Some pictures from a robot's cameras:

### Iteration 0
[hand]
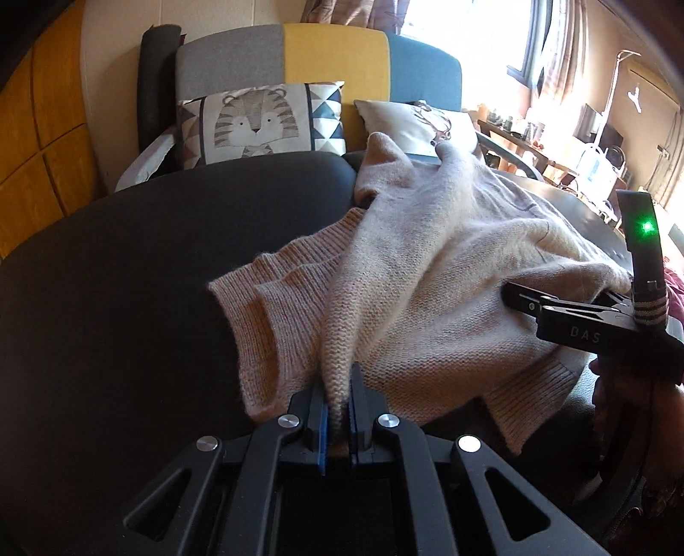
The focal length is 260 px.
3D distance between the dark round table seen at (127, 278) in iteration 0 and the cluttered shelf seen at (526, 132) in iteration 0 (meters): 1.674

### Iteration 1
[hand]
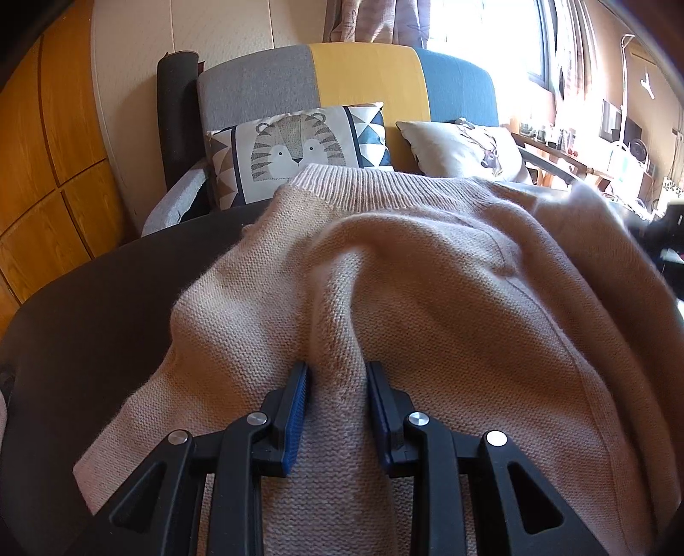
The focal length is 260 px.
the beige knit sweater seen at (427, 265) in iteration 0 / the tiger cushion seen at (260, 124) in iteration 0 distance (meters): 0.712
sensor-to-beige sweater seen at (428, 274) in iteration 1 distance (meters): 0.135
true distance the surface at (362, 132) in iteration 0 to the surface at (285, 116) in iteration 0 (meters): 0.290
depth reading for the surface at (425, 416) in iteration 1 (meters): 0.078
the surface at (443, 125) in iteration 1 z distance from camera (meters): 0.655
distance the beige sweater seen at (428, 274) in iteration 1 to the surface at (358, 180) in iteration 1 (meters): 0.124
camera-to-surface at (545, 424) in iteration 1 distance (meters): 0.084
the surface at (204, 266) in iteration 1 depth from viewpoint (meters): 0.214
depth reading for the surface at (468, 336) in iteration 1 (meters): 0.118
